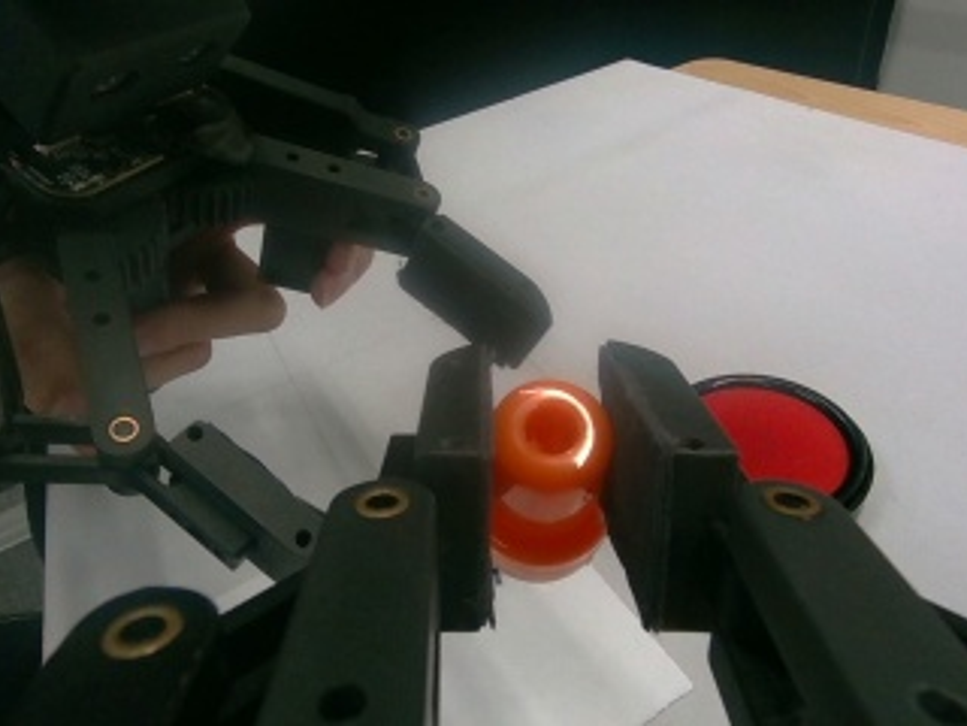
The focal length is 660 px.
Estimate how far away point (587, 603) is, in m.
0.19
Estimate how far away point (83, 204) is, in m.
0.12
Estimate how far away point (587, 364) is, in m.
0.28
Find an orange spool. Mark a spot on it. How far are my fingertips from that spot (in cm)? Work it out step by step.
Where the fingertips would meet: pixel (539, 412), depth ~ 11.2 cm
Orange spool: pixel (554, 431), depth ~ 9.4 cm
Ahead = object depth - fingertip depth = 9.4 - 11.2 = -1.8 cm
Right of the fingertips ~ 0.1 cm
Down from the fingertips ~ 0.1 cm
Straight-line distance = sqrt(ahead**2 + right**2 + down**2) = sqrt((-1.8)**2 + 0.1**2 + 0.1**2) = 1.8 cm
